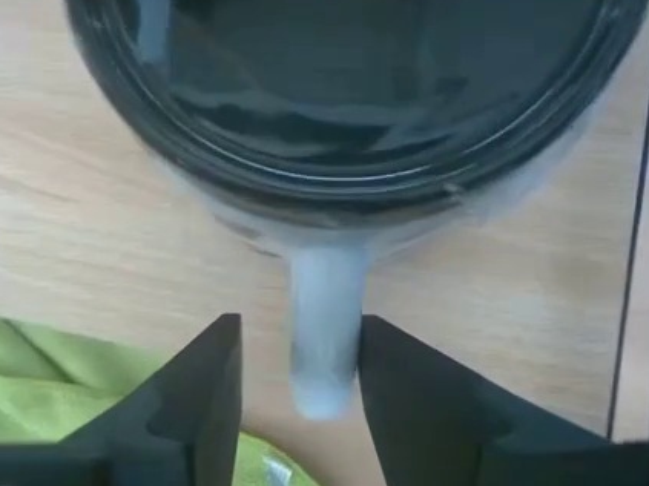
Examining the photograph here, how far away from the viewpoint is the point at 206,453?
0.202ft

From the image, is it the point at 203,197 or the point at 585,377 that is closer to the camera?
the point at 203,197

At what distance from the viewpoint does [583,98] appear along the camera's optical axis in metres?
0.088

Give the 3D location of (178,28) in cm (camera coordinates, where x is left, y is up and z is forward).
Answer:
(2.6, 3.9, 8.8)

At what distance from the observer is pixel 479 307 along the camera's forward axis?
0.581 ft

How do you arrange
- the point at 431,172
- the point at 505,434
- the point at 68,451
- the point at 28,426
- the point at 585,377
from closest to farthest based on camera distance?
the point at 68,451, the point at 505,434, the point at 431,172, the point at 585,377, the point at 28,426

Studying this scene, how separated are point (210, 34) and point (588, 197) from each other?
0.480 feet

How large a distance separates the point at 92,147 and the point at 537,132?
0.160 metres

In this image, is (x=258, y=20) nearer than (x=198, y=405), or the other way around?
(x=198, y=405)

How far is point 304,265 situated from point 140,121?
41 millimetres

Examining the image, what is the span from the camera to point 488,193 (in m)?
0.090

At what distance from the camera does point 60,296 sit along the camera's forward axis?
17.7cm

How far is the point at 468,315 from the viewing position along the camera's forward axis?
0.580 ft

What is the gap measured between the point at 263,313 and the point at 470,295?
72 mm

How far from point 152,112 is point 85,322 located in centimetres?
11.9

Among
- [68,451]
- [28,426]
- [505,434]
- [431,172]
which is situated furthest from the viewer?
[28,426]

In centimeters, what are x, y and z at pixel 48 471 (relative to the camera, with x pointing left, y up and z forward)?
(1.9, -1.6, 3.1)

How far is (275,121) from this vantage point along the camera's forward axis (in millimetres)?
87

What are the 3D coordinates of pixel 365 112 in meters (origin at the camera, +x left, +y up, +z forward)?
(-0.007, 0.022, 0.087)

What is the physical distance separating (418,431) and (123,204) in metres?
0.145

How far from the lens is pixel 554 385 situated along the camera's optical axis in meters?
0.174

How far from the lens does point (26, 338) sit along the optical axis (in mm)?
304

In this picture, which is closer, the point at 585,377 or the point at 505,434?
the point at 505,434
